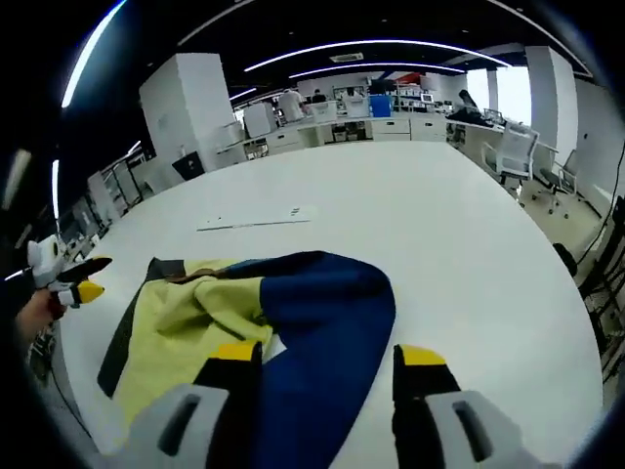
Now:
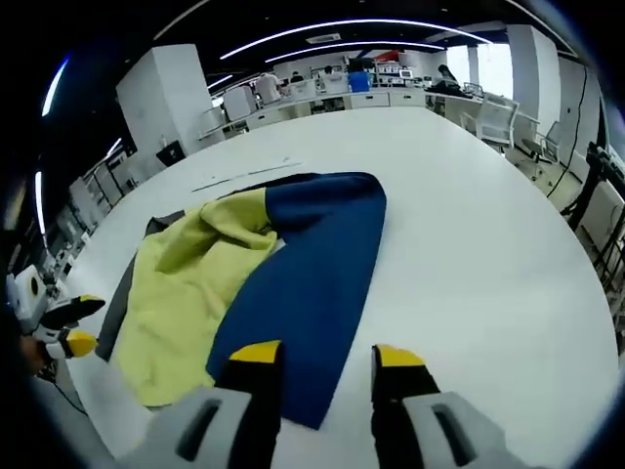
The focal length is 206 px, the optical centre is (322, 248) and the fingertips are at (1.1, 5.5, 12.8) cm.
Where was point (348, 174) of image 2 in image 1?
[354, 266]
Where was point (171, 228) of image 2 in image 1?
[168, 289]
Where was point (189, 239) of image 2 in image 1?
[185, 314]
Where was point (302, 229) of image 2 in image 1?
[301, 329]
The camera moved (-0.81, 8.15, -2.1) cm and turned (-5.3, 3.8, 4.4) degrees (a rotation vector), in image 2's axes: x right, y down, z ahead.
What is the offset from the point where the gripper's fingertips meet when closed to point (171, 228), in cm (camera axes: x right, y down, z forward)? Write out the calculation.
Match in image 1: (168, 289)
Lens distortion: too large to triangulate
Depth ≈ 21.4 cm
Right of the camera ≈ -19.7 cm
Down from the camera ≈ -2.7 cm
Offset = (right, down, depth) - fingertips = (-19.7, -2.7, 21.4) - (1.1, 5.5, 12.8) = (-20.8, -8.2, 8.6) cm
Between the fingers? no
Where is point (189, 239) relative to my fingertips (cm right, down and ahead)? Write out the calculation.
Match in image 1: (185, 314)
Lens distortion: too large to triangulate
Depth ≈ 20.9 cm
Right of the camera ≈ -15.9 cm
Down from the camera ≈ -1.1 cm
Offset = (right, down, depth) - fingertips = (-15.9, -1.1, 20.9) - (1.1, 5.5, 12.8) = (-17.0, -6.6, 8.1) cm
Between the fingers? no
